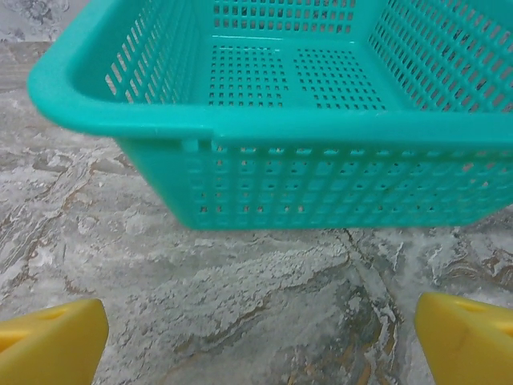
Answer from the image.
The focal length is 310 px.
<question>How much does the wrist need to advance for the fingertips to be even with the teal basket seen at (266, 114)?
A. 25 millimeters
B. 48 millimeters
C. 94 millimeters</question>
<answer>A.</answer>
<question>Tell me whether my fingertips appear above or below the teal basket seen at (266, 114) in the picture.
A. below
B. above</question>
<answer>A.</answer>
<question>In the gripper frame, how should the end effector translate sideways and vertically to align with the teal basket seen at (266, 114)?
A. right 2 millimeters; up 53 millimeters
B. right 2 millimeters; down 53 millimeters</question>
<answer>A.</answer>
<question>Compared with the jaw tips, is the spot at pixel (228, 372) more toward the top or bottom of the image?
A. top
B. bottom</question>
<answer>B.</answer>
